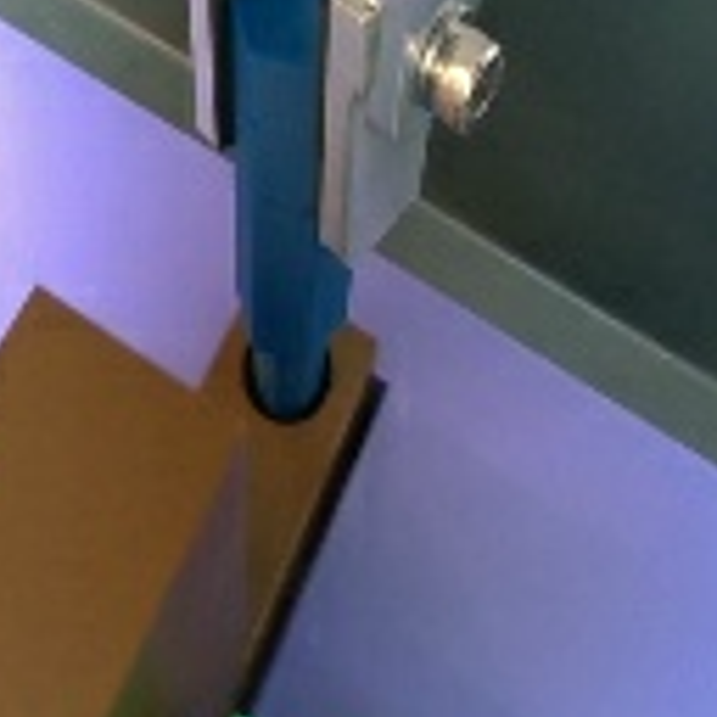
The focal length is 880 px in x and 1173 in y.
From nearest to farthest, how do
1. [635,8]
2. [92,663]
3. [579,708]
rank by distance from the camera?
[92,663]
[579,708]
[635,8]

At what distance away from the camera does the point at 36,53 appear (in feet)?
0.73

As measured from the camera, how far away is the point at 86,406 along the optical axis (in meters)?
0.10

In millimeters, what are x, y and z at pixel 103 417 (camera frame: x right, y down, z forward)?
(-29, 5, 97)

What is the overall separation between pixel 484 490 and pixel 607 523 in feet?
0.09

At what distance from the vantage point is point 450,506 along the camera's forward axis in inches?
7.48

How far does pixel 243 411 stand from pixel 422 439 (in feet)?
0.13

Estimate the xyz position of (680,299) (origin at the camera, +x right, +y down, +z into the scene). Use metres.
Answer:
(0.095, -0.013, 0.272)

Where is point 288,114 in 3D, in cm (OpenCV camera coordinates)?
(-1.1, -2.7, 12.9)

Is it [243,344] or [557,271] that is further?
[557,271]

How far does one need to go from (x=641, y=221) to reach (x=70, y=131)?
16.4cm

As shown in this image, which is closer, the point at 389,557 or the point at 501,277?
the point at 389,557

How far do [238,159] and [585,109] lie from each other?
0.14 m

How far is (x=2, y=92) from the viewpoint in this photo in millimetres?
215

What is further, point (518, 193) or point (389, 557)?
point (518, 193)

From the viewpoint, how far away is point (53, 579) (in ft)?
0.29

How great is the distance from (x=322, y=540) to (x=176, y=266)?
0.06 metres

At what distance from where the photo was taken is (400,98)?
113mm

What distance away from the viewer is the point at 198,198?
0.21 m

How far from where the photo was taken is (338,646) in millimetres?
175

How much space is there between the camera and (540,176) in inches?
10.67

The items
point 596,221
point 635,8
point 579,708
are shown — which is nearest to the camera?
point 579,708
